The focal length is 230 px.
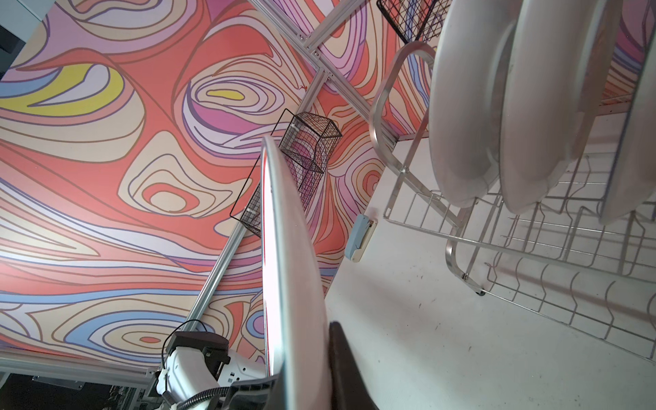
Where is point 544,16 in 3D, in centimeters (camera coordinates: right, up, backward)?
(12.1, 9.2, -12.1)

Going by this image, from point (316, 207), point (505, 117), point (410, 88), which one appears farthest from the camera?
point (316, 207)

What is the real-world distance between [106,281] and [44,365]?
0.203m

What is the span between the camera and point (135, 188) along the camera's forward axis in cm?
59.2

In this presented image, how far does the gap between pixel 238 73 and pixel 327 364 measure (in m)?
0.754

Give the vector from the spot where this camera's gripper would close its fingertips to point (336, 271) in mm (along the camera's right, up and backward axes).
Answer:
(85, -195, -793)

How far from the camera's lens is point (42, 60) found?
1.598 ft

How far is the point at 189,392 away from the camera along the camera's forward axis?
31.8 cm

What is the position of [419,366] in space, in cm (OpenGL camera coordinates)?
(22.5, -32.7, -49.3)

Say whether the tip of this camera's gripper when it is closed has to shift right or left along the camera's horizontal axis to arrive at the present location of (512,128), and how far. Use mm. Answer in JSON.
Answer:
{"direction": "right", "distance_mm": 119}

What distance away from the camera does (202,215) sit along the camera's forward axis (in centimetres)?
67.1

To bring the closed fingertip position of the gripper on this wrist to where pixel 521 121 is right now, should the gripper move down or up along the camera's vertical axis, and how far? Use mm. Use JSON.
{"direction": "up", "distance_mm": 96}

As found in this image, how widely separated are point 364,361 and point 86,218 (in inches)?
30.18

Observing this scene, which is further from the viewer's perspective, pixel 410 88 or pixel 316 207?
pixel 316 207

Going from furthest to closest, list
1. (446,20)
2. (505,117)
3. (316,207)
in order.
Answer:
(316,207) → (446,20) → (505,117)

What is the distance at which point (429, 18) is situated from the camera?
0.490 metres

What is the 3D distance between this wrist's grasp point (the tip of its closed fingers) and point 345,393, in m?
0.036

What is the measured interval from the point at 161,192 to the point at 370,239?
25.01 inches

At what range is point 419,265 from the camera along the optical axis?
0.595m

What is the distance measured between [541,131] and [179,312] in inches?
32.69

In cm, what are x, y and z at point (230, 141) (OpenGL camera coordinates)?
(-24.9, 17.2, -68.0)

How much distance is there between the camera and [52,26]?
0.488 m

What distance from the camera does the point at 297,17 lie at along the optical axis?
2.205 ft

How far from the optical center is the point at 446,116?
0.173 meters

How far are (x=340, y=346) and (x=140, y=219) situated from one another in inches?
27.75

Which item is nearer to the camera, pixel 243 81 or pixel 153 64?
pixel 153 64

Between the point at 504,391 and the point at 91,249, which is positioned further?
the point at 91,249
